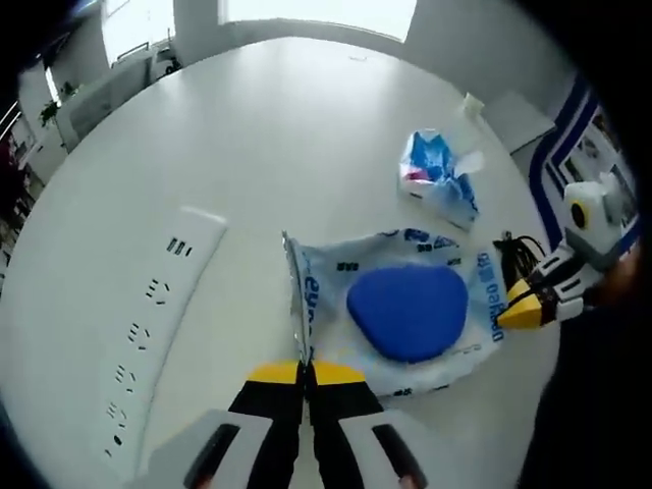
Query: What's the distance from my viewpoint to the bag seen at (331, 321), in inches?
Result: Roughly 5.5 in from the viewpoint.
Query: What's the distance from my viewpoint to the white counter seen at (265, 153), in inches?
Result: Roughly 9.0 in from the viewpoint.
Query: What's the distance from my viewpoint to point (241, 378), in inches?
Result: Roughly 5.3 in from the viewpoint.
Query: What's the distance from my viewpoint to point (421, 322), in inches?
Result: Roughly 5.6 in from the viewpoint.
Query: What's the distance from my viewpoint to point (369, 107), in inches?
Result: Roughly 12.1 in from the viewpoint.
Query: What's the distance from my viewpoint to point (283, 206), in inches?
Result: Roughly 7.8 in from the viewpoint.
